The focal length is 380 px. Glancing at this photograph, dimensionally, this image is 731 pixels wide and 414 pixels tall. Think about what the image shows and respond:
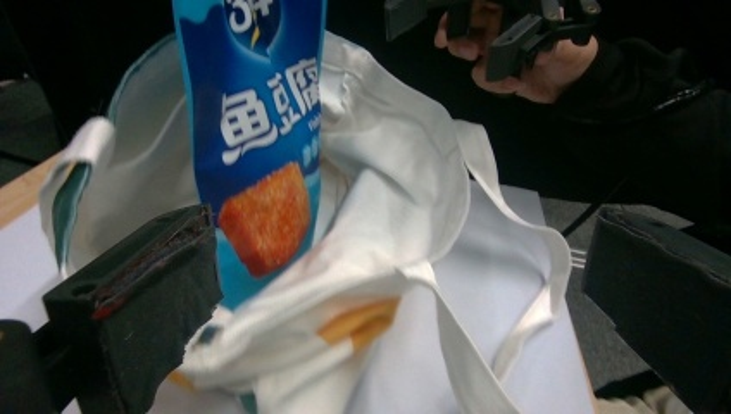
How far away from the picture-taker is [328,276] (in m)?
0.253

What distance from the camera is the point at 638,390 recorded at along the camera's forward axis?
0.368 metres

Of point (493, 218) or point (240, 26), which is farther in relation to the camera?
point (493, 218)

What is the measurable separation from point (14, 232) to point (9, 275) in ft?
0.186

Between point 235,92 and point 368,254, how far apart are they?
0.447 feet

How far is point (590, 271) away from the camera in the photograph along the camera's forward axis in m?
0.077

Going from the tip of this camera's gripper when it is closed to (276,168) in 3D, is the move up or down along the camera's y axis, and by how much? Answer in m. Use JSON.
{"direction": "up", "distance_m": 0.034}

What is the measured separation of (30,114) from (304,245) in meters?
2.073

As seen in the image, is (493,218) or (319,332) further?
(493,218)

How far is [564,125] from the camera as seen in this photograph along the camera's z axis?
1.173 feet

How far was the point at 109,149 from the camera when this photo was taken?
17.8 cm

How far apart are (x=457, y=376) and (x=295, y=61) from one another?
212 mm

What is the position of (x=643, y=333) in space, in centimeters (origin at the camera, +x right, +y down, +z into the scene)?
(5.0, 2.3, 6.7)

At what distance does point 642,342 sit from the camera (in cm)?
6.8

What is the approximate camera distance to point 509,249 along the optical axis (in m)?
0.365

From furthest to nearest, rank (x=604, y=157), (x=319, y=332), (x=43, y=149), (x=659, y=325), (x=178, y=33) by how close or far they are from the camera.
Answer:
(x=43, y=149) → (x=604, y=157) → (x=319, y=332) → (x=178, y=33) → (x=659, y=325)

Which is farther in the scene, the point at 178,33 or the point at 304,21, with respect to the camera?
the point at 304,21

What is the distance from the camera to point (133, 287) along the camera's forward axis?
61 mm

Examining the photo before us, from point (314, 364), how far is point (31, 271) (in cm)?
25.9

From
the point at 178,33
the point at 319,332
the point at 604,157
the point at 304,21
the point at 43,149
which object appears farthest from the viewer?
the point at 43,149

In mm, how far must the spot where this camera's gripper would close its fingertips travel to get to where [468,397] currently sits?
94

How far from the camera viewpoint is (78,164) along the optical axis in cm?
16.6

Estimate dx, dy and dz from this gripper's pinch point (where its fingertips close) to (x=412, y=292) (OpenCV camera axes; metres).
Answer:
(0.030, 0.064, 0.202)

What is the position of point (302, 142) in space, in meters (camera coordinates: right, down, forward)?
(-0.046, -0.047, 0.272)

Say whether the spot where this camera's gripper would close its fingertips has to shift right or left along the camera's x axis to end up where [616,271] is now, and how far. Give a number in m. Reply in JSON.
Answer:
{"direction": "right", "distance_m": 0.038}

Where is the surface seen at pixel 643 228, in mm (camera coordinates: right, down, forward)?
(50, 4, 67)
